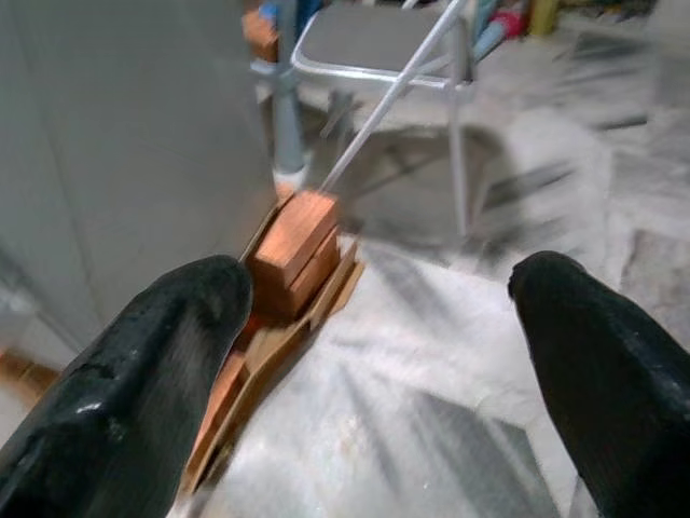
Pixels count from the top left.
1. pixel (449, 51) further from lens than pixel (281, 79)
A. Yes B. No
B
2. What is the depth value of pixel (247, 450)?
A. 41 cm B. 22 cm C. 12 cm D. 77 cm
D
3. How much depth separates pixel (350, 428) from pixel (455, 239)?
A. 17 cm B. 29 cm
B
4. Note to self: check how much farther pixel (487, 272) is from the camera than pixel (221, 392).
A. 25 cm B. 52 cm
A
